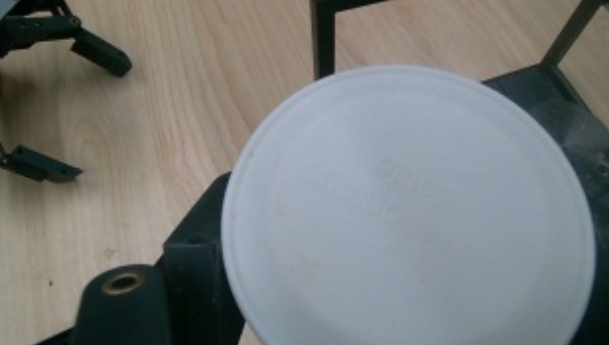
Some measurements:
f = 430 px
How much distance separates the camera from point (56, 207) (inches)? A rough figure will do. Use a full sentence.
Seen from the camera, point (56, 207) lies at a depth of 12 in.
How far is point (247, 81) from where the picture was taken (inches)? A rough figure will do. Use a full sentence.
Looking through the camera, point (247, 81) is about 14 in away.
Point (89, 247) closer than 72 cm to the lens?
Yes.
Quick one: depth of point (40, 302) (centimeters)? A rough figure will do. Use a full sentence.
From where the picture was taken, point (40, 302) is about 28 cm away.
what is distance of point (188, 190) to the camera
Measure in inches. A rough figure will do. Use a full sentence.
Along the camera's viewing axis, point (188, 190) is 12 in out.
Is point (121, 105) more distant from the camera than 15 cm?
Yes.
